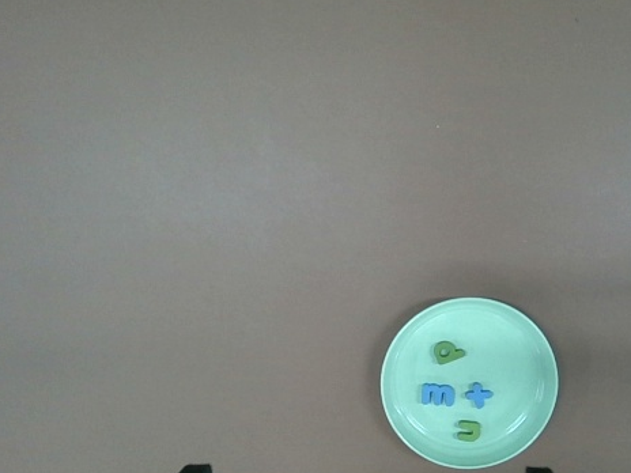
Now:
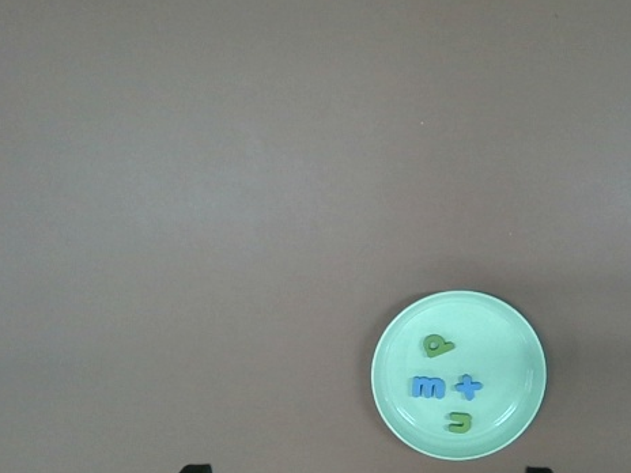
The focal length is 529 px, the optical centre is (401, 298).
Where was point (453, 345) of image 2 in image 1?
[464, 353]
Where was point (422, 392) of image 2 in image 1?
[431, 399]
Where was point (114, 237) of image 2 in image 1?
[123, 235]
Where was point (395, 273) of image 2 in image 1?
[406, 278]
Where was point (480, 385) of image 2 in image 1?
[491, 393]
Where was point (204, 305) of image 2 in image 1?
[212, 306]
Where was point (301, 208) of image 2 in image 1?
[313, 210]
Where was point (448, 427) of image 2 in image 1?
[457, 435]
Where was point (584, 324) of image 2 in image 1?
[597, 333]
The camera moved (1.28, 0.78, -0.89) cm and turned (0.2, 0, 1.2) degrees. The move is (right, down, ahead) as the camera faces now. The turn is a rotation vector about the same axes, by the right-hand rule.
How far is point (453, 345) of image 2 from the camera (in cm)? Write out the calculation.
Match in image 1: (464, 353)
Lens distortion: small
With the camera's turn undone = (464, 353) rotated by (-0.2, 0, -1.2) degrees = (465, 354)
Parallax in x = 465 - 453 = 12 px
Pixels from centre = 465 - 401 = 64 px
Depth = (focal length * move right - pixels from centre * move ahead) / parallax = (529 * 1.28 - 64 * (-0.89)) / 12 = (677.12 - (-56.96)) / 12 = 734.08 / 12 = 61.2 cm
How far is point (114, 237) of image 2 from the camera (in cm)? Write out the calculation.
Match in image 1: (123, 235)
Lens distortion: small
With the camera's turn undone = (123, 235) rotated by (-0.2, 0, -1.2) degrees = (122, 243)
Parallax in x = 122 - 114 = 8 px, too small to triangulate
Depth by eye ~ 60.5 cm
